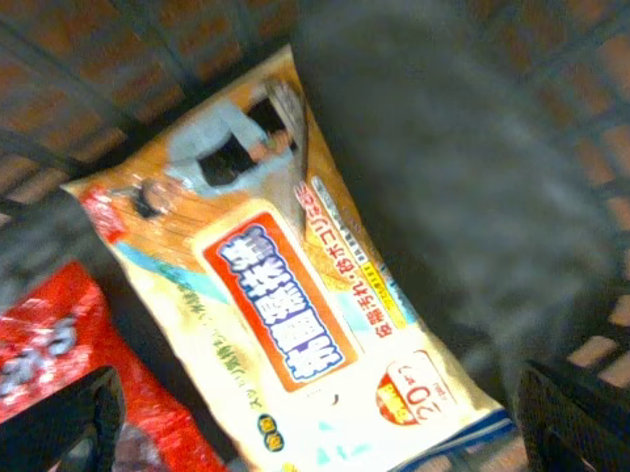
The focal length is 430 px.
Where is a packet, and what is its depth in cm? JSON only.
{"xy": [337, 388], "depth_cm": 21.5}
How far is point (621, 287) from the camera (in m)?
0.227
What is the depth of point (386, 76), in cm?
24.0
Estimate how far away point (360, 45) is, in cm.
24.0
